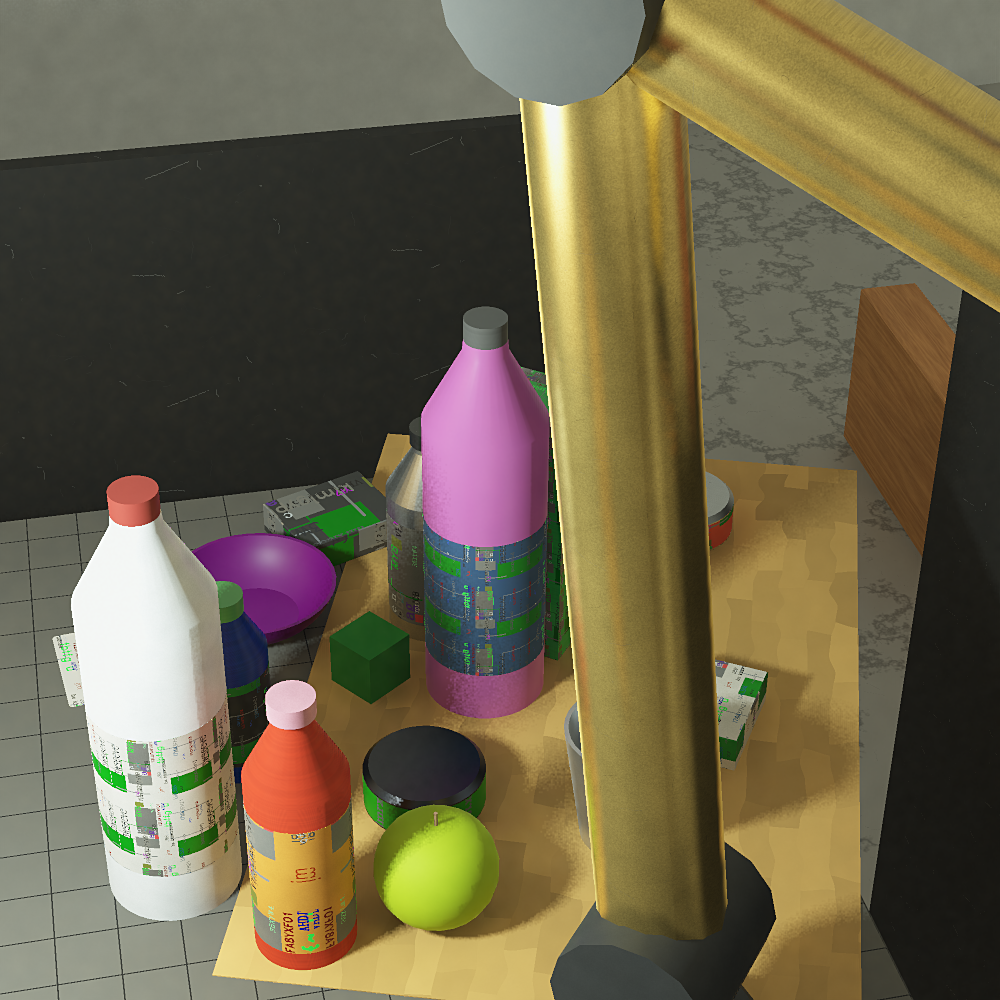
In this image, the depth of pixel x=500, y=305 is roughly 1.96 m.
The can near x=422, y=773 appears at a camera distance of 1.44 m.
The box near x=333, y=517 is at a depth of 1.70 m.
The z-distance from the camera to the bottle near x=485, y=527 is 1.44 m.
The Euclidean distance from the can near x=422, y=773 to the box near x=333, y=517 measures 0.32 m.
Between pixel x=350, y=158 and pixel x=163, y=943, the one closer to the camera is pixel x=163, y=943.
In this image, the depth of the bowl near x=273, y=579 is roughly 1.66 m.
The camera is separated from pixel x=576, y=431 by 1.01 m.
